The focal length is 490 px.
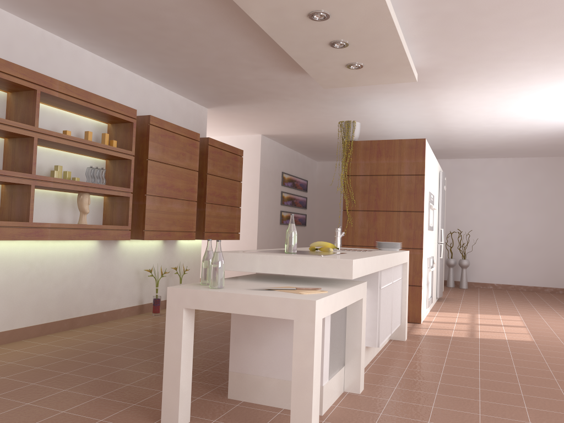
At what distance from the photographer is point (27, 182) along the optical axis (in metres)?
3.43

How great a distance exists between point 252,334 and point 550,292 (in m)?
8.09

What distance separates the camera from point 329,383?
258 cm

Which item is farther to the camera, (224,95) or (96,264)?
(224,95)

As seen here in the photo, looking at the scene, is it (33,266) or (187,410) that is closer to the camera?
(187,410)

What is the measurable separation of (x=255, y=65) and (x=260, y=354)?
296 centimetres

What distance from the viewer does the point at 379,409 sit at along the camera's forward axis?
2.60 m

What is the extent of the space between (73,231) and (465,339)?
11.6ft

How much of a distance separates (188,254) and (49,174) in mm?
2332

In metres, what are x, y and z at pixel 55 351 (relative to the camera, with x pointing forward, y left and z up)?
(3.53, 1.64, -1.01)

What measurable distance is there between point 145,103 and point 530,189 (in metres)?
7.30

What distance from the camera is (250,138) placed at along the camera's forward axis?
8.02 metres

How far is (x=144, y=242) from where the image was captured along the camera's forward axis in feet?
17.1

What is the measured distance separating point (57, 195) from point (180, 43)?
164 centimetres

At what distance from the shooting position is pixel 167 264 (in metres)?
5.62

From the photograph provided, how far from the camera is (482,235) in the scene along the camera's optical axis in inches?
370

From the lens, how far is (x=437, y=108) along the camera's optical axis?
5931mm

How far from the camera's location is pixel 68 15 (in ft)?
12.1

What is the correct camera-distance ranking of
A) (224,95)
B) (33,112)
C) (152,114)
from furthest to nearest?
(224,95) > (152,114) > (33,112)

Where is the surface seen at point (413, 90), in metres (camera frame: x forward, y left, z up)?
(5.25, -1.41, 1.30)

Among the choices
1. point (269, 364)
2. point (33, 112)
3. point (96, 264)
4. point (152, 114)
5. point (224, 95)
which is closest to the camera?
point (269, 364)

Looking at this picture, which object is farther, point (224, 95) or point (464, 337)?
point (224, 95)

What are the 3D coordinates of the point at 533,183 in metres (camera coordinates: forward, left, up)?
(9.12, -4.69, 0.52)
